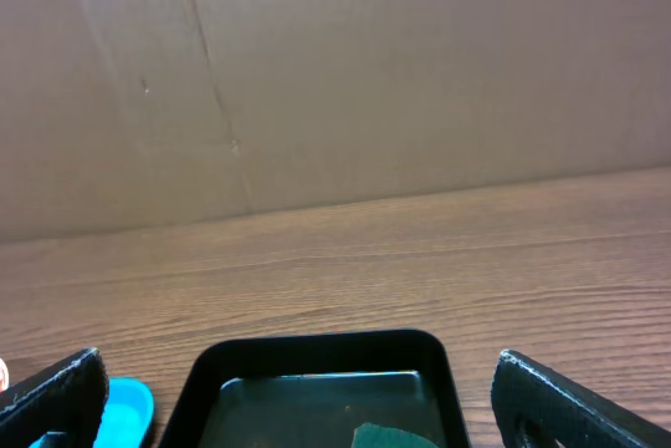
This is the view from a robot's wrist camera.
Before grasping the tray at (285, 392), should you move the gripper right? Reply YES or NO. NO.
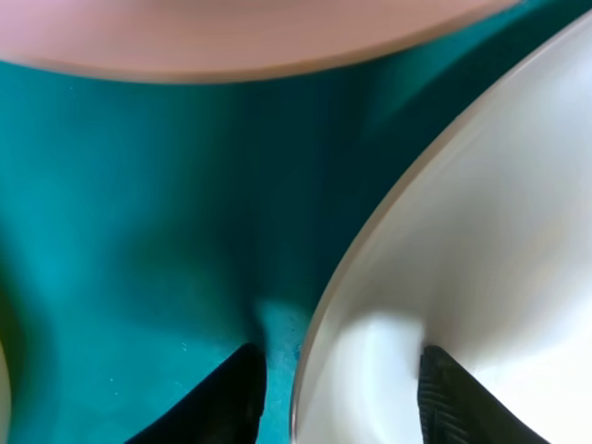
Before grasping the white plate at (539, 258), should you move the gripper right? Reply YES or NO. YES.
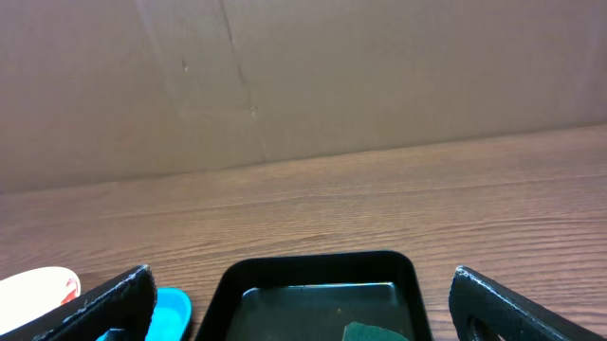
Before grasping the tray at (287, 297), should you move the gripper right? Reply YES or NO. NO.
